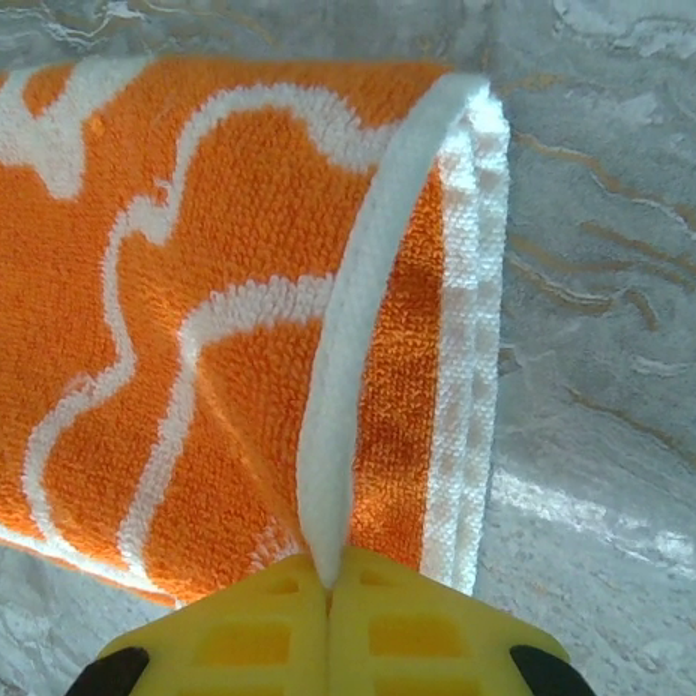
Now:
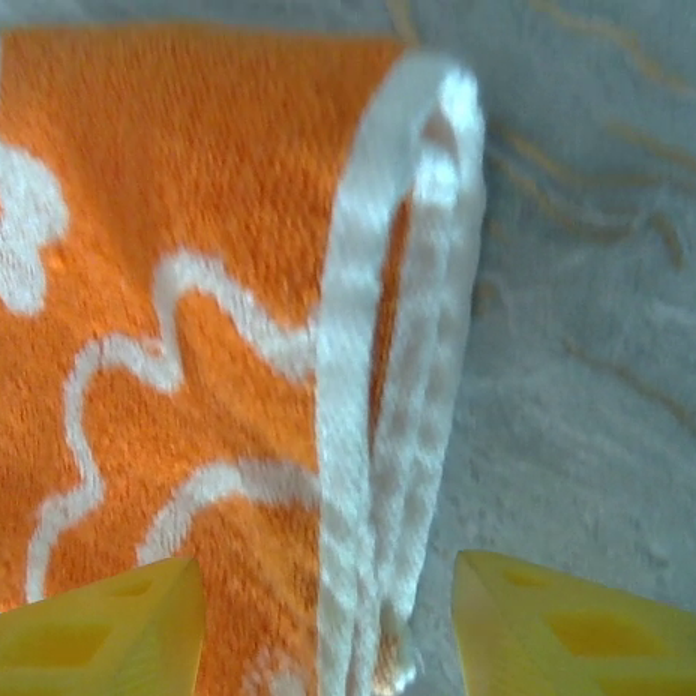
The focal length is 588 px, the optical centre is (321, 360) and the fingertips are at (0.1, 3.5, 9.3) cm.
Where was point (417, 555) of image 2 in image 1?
[470, 572]
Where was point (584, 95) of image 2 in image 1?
[564, 203]
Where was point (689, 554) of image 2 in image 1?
[691, 552]
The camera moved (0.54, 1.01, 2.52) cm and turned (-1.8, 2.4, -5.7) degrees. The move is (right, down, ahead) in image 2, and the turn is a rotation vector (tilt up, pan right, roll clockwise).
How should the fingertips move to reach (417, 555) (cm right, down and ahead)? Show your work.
Match in image 1: (470, 572)
Lens distortion: small
Without the rotation = (470, 572) rotated by (1.8, -2.4, 5.7) degrees = (422, 562)
Disparity in y = 562 − 555 = 7 px, too small to triangulate
Depth ≈ 10.6 cm
Right of the camera = (x − centre x) × depth ÷ focal length = (417 − 321) × 10.6 ÷ 588 = 1.7 cm
Down from the camera = (y − centre y) × depth ÷ focal length = (555 − 360) × 10.6 ÷ 588 = 3.5 cm
From the fingertips = (right, down, depth) − fingertips = (1.7, 3.5, 10.6) − (0.1, 3.5, 9.3) = (1.6, 0.0, 1.3) cm
If I closed now, would that point be between the fingertips? maybe
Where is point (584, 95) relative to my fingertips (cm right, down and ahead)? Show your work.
Match in image 1: (564, 203)
Lens distortion: small
Without the rotation = (564, 203) rotated by (1.8, -2.4, 5.7) degrees = (553, 209)
Disparity in y = 209 − 95 = 114 px
Pixels from centre = 209 − 360 = -151 px
Depth = (focal length × move down − pixels from centre × move ahead) ÷ disparity = (588 × 1.01 − (-151) × 2.52) ÷ 114 = (593.88 − (-380.52)) ÷ 114 = 974.4 ÷ 114 = 8.5 cm
Right of the camera = (x − centre x) × depth ÷ focal length = (584 − 321) × 8.5 ÷ 588 = 3.8 cm
Down from the camera = (y − centre y) × depth ÷ focal length = (95 − 360) × 8.5 ÷ 588 = -3.8 cm
From the fingertips = (right, down, depth) − fingertips = (3.8, -3.8, 8.5) − (0.1, 3.5, 9.3) = (3.7, -7.3, -0.8) cm
If I closed now, would that point be between the fingertips? no
